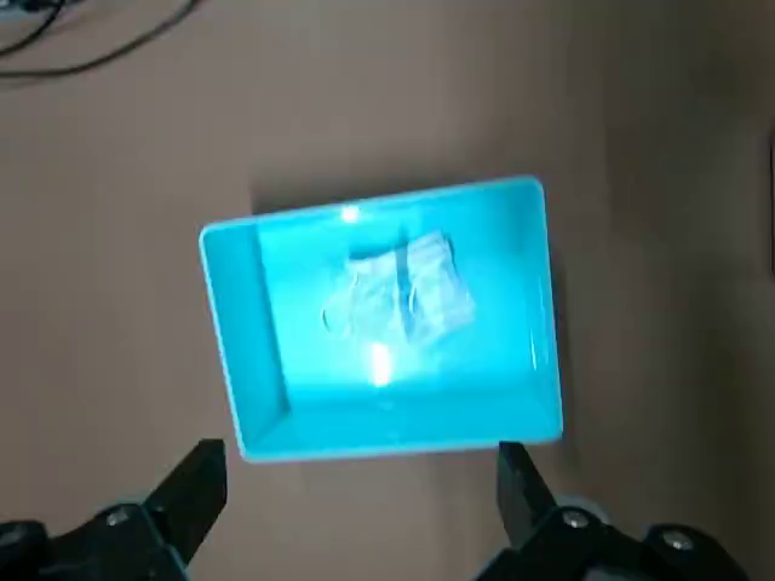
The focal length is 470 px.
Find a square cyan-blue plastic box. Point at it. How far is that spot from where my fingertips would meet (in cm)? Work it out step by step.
Where the fingertips would meet: at (364, 449), depth ~ 15.6 cm
Square cyan-blue plastic box: at (242, 362), depth ~ 48.9 cm
Forward = object depth - fingertip depth = 48.9 - 15.6 = 33.3 cm
Right of the fingertips ~ -14.5 cm
Down from the fingertips ~ 1.7 cm
Straight-line distance = sqrt(forward**2 + right**2 + down**2) = sqrt(33.3**2 + (-14.5)**2 + 1.7**2) = 36.4 cm
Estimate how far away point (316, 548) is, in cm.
58.7
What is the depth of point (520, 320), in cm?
50.8
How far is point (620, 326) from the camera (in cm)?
50.1
